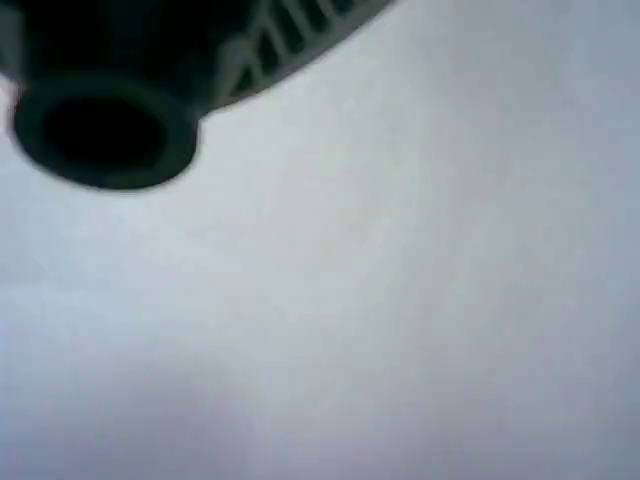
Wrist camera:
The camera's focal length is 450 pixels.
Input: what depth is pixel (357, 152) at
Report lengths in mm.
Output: Roughly 183 mm
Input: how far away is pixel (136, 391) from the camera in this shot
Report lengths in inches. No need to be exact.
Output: Roughly 9 in
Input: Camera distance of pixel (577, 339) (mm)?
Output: Roughly 211 mm
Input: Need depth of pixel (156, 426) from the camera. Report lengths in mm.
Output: Roughly 241 mm
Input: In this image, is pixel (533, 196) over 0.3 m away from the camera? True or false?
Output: False
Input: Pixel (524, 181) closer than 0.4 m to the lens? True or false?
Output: True
